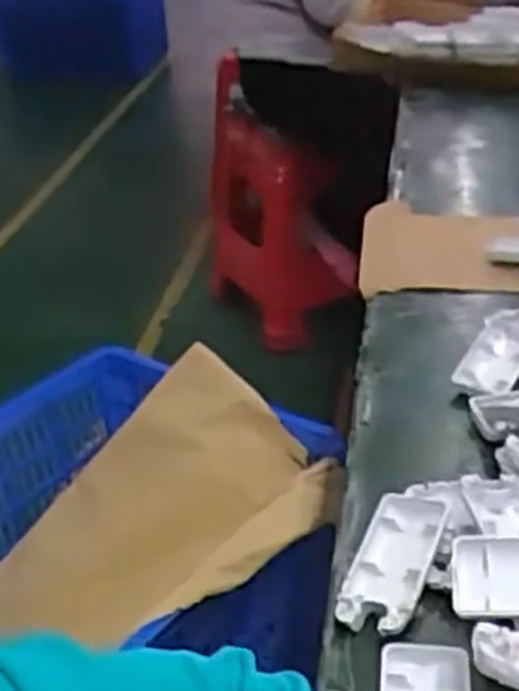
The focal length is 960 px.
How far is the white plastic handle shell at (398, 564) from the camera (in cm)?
55.6
